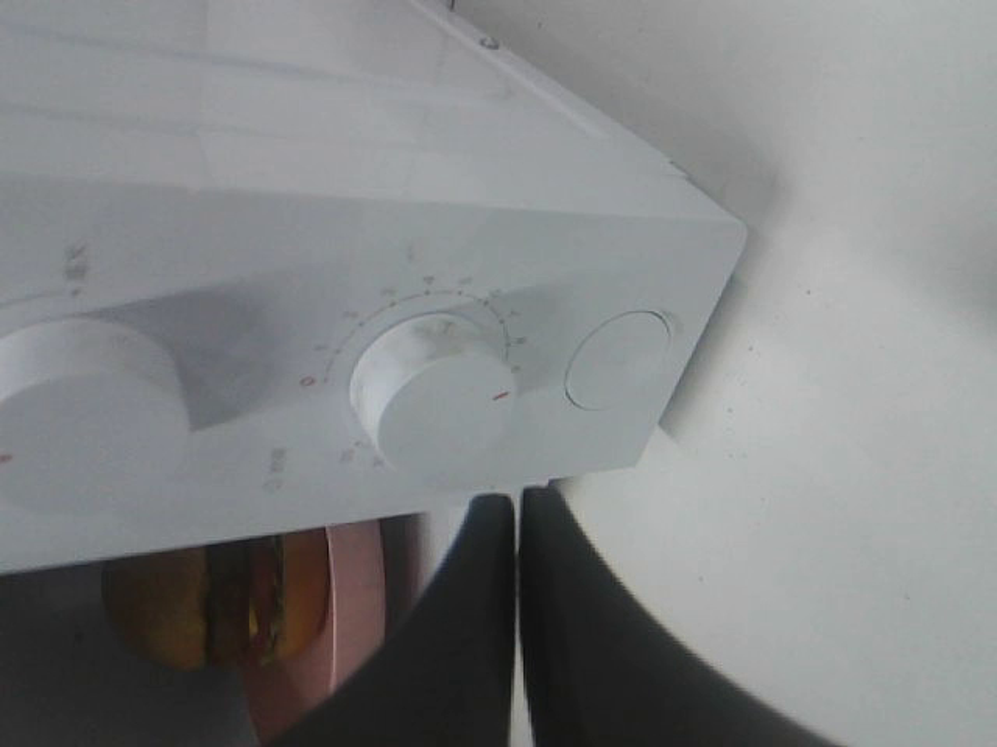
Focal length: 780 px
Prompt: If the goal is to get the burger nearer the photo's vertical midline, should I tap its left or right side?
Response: Left

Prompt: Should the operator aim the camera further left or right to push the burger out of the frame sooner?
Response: Right

